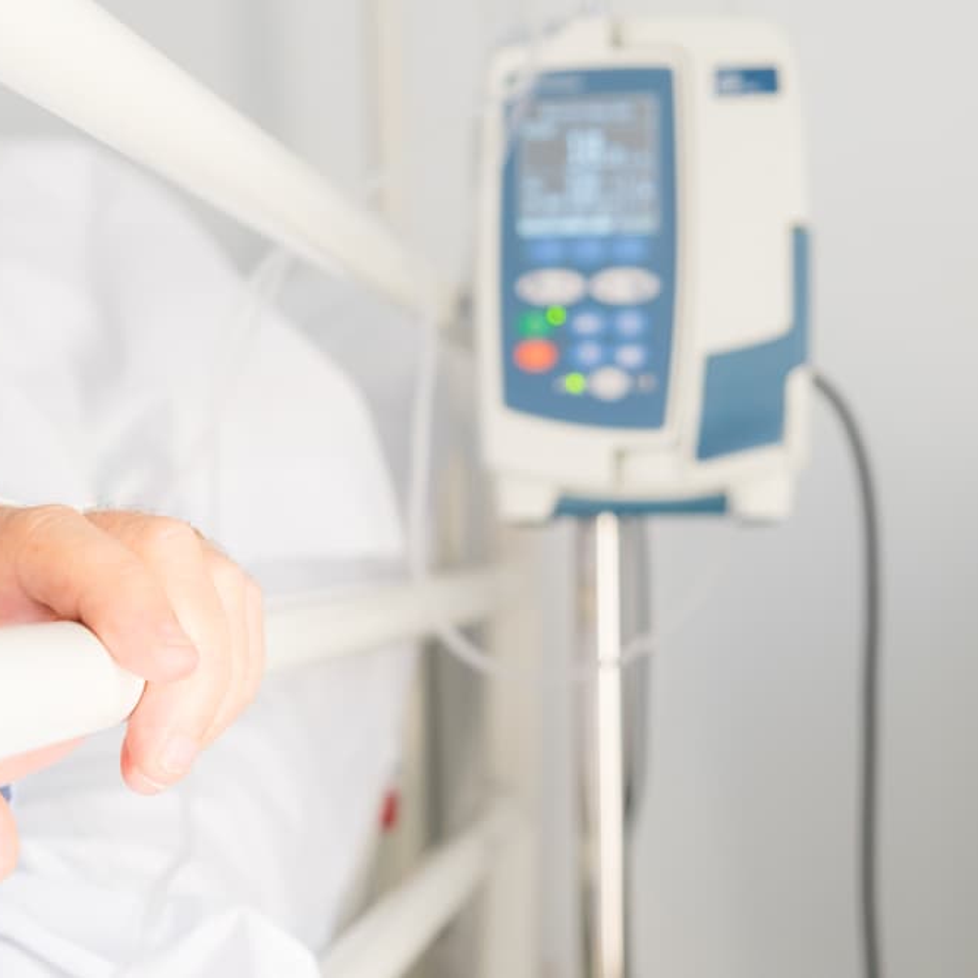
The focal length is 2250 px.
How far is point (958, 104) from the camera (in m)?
1.230
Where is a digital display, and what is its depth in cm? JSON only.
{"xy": [590, 166], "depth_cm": 99.4}
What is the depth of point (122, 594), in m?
0.541
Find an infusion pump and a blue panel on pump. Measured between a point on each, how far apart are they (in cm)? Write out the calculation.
Infusion pump: pixel (642, 271), depth ~ 97.9 cm
Blue panel on pump: pixel (590, 247), depth ~ 98.8 cm
Offset across the image ~ 2.5 cm
Depth offset = 98.8 - 97.9 = 0.9 cm
Total distance = sqrt(offset across the image**2 + depth offset**2) = sqrt(2.5**2 + 0.9**2) = 2.7 cm
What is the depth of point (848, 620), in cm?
127.2
